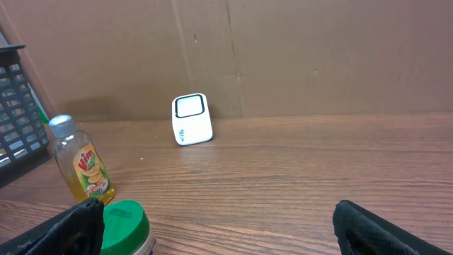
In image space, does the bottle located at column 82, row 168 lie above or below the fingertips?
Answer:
above
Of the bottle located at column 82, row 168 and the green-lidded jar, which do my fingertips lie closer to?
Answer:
green-lidded jar
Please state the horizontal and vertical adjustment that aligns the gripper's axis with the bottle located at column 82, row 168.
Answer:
left: 231 mm, down: 144 mm
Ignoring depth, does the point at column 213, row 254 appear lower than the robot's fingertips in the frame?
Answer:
yes
